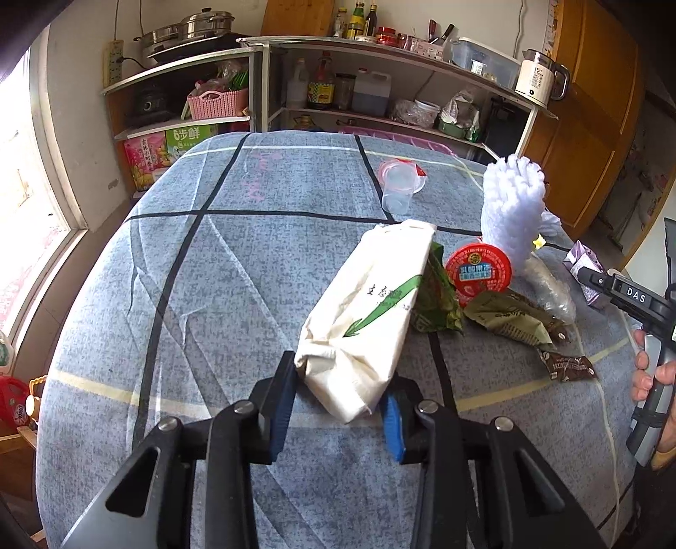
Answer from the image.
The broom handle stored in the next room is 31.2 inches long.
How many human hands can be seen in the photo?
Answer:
One hand can be seen, at the right edge.
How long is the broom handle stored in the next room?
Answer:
The broom handle is 31.2 inches long.
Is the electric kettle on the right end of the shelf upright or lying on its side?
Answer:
Upright
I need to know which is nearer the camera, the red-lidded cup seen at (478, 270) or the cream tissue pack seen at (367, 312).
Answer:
The cream tissue pack
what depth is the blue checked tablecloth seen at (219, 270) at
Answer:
~15.4 cm
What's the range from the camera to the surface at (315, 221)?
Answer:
~19.8 cm
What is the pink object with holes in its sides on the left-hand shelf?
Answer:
A plastic basket
